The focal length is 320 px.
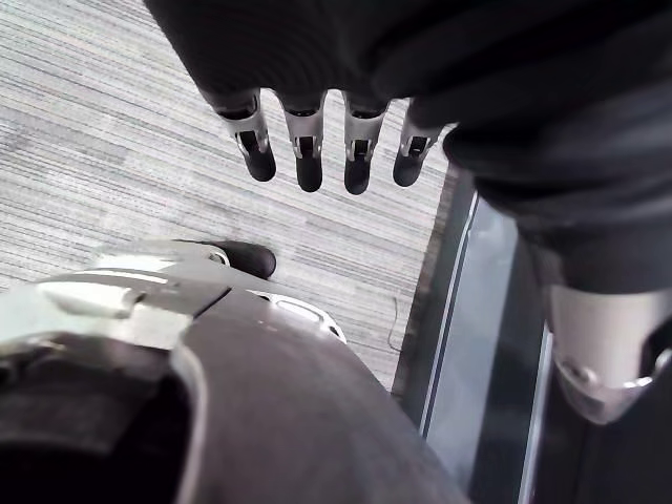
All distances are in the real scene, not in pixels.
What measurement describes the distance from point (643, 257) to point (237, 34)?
0.094m

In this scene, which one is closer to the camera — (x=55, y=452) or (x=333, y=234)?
(x=55, y=452)

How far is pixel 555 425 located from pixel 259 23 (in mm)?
688

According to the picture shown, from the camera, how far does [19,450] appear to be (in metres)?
0.067

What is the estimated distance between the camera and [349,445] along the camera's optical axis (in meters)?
0.084

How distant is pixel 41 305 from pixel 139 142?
20.27 inches

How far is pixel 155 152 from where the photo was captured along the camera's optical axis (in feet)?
1.756

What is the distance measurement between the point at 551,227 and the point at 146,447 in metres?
0.102

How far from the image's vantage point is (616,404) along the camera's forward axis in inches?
3.46

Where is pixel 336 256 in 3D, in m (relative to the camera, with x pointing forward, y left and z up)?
(0.607, 0.017, 0.009)

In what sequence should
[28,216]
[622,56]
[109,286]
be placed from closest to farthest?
[622,56] → [109,286] → [28,216]

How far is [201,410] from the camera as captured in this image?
0.082 metres

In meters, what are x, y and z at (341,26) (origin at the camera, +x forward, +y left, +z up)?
(0.061, 0.001, 0.045)

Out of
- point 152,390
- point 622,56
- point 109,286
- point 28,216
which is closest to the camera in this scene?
point 622,56

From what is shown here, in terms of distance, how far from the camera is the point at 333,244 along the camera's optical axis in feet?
1.990

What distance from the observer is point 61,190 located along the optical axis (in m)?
0.501

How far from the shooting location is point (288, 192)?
587 mm

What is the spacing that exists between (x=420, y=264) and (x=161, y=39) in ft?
2.020

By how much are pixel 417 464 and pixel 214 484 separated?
56 mm

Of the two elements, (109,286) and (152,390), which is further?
(109,286)

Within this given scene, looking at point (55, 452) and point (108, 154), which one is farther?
point (108, 154)

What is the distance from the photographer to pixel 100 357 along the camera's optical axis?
0.097 metres

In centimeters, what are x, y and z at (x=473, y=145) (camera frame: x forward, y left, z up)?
(7.1, -2.8, 2.6)
